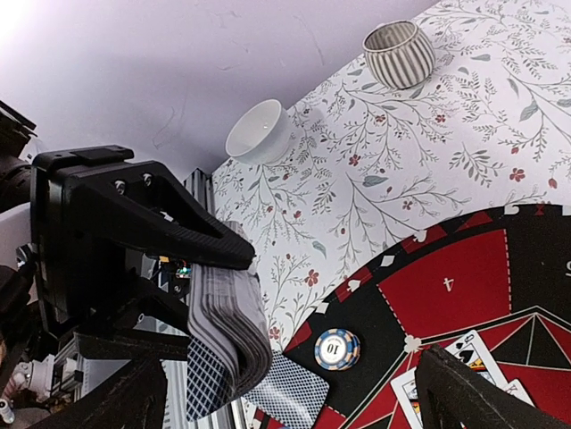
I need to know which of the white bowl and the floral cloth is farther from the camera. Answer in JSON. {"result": "white bowl"}
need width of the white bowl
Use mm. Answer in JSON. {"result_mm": 103}
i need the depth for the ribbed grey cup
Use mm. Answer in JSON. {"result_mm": 334}
